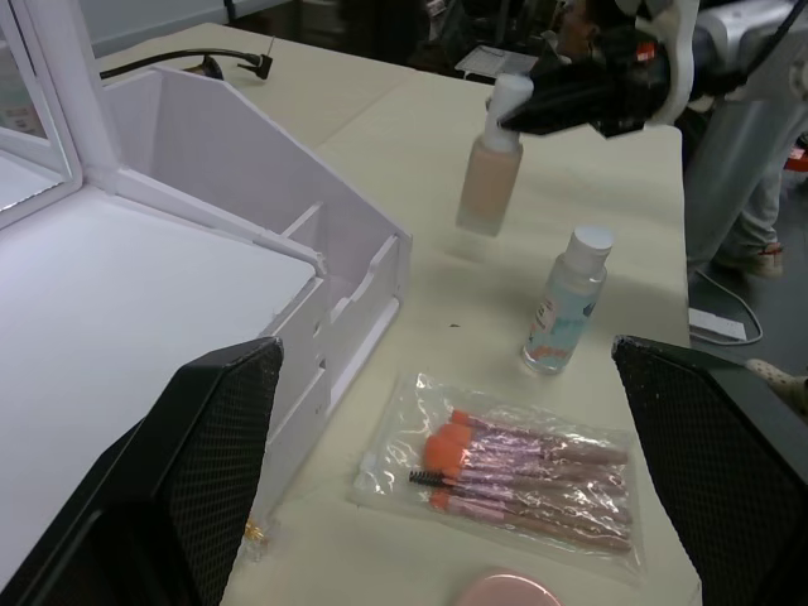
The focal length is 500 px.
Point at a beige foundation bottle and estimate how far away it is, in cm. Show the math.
Pixel: (495, 158)
Edge pixels: (477, 231), (516, 75)
Apparent size = sqrt((516 - 477)**2 + (231 - 75)**2) = 161 px
Real size ~ 11.1 cm
Distance from the camera = focal length * real size / apparent size = 500 * 11.1 / 161 = 34.5 cm
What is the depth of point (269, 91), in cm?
65.1
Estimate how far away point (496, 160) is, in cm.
33.6
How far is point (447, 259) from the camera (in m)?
0.412
